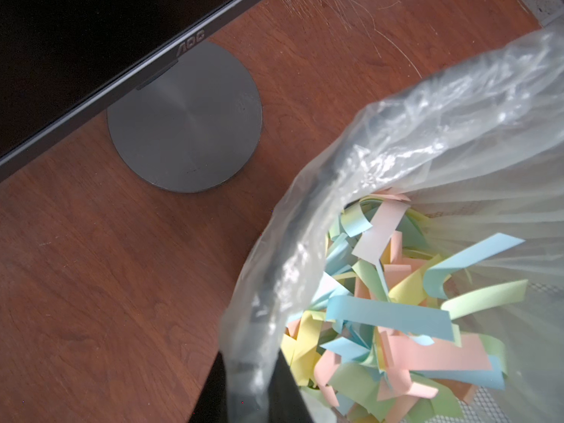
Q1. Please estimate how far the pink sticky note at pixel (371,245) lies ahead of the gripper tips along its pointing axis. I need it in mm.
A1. 101 millimetres.

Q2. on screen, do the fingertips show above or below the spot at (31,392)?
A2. Above.

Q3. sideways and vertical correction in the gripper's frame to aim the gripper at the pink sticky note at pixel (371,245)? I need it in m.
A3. Right by 0.09 metres and down by 0.03 metres.

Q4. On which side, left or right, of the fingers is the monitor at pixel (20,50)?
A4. Left.

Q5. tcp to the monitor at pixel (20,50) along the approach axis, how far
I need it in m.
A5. 0.07 metres.

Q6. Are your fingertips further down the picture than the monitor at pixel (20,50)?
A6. Yes.

